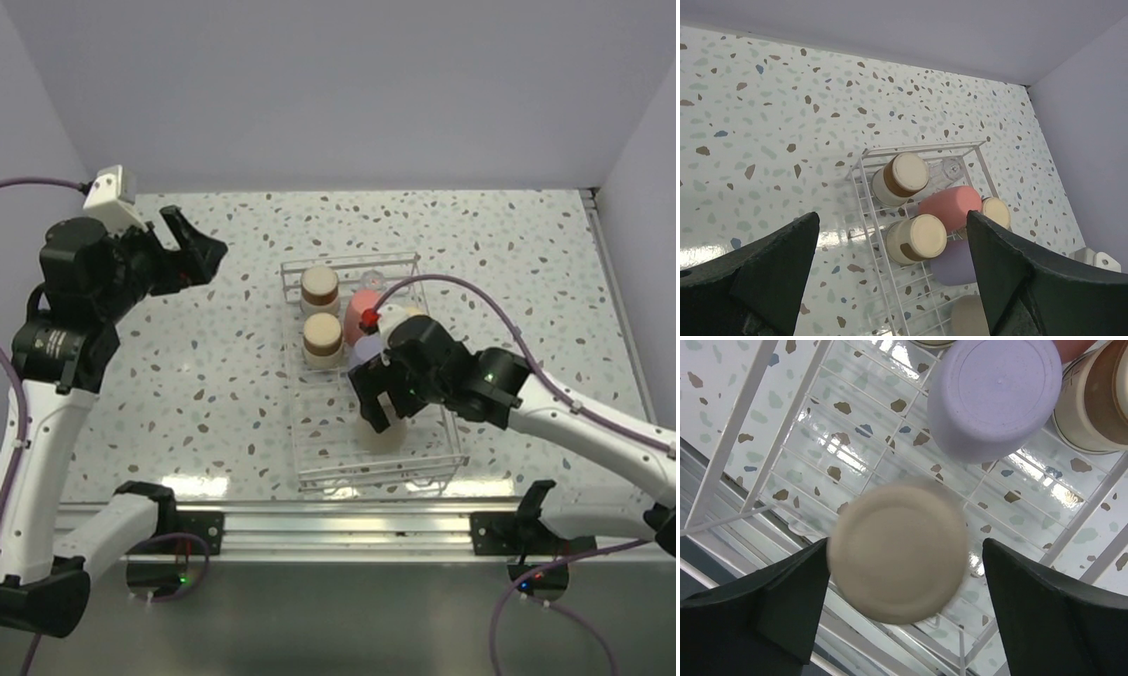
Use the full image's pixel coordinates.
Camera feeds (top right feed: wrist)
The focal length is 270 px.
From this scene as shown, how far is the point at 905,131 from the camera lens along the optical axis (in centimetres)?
62.6

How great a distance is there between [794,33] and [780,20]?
1.45 inches

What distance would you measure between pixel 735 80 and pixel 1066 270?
581mm

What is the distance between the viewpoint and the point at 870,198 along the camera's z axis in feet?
1.354

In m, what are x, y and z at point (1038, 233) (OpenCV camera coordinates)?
(0.336, 0.166, 0.703)

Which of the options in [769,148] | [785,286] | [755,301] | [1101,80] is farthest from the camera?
[1101,80]

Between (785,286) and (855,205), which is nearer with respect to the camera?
(785,286)

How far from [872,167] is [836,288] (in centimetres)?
23.4

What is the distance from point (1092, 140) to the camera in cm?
80.5

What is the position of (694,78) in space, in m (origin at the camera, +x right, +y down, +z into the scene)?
(-0.365, -0.156, 0.460)

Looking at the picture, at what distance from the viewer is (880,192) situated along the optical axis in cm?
46.7

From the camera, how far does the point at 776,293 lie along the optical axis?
0.321 feet

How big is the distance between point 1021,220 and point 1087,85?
0.474m

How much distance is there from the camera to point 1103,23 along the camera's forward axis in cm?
73.7

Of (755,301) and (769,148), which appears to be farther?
(769,148)

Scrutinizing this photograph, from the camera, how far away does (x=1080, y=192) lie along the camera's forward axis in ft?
2.735

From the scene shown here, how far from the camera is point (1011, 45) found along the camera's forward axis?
0.748 metres
